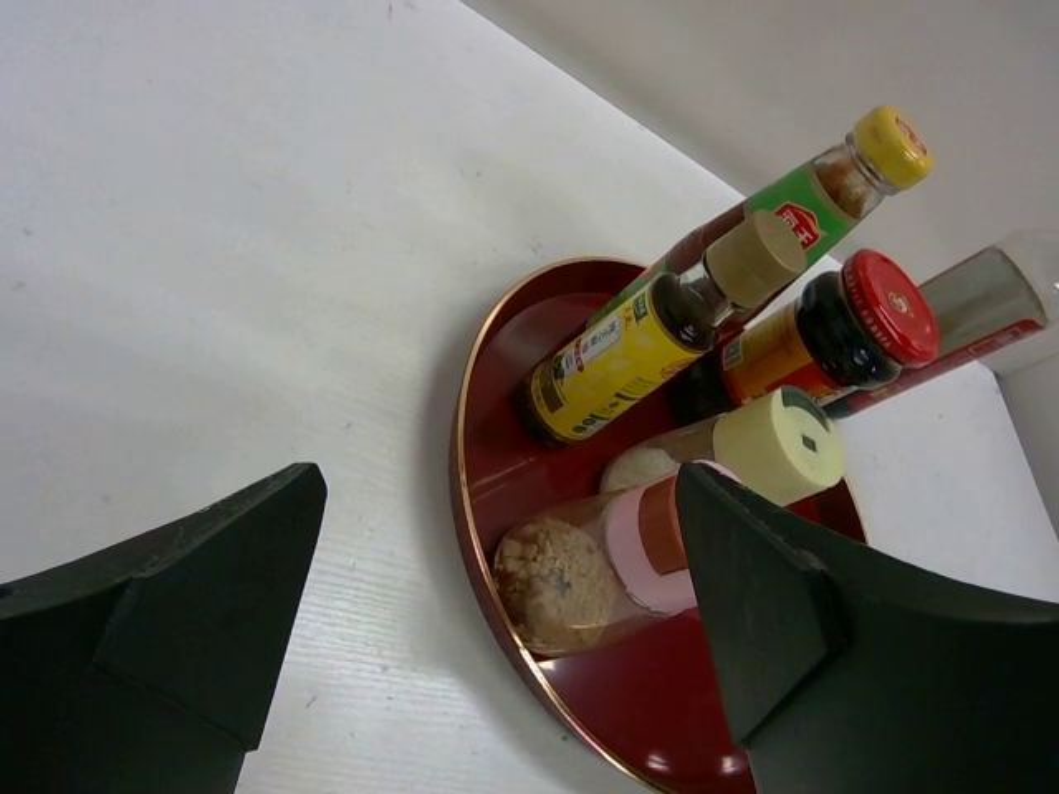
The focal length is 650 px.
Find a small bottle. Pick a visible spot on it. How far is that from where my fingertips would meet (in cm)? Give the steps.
Where the fingertips would meet: at (496, 478), depth ≈ 14.9 cm
Small bottle: at (598, 376), depth ≈ 28.5 cm
Ahead = object depth − fingertip depth = 28.5 − 14.9 = 13.6 cm
Right of the fingertips ≈ 4.0 cm
Down from the fingertips ≈ -3.0 cm
Distance = √(ahead² + right² + down²) = √(13.6² + 4.0² + (-3.0)²) = 14.5 cm
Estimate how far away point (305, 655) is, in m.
0.232
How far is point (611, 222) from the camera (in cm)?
46.3
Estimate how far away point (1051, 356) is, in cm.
79.4
